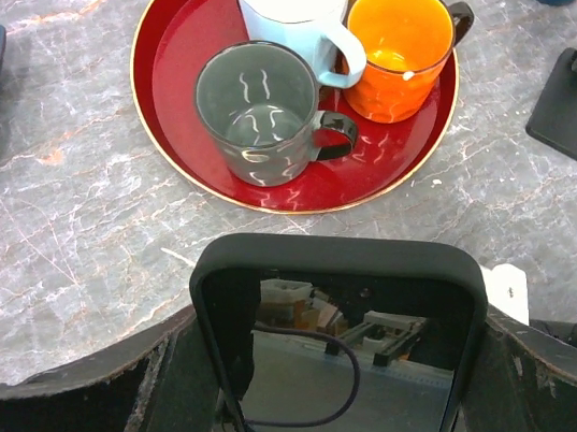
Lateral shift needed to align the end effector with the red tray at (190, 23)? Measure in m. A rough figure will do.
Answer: Left: 0.15m
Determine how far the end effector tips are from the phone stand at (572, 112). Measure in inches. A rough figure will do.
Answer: 15in
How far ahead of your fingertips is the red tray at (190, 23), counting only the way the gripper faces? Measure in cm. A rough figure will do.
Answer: 36cm
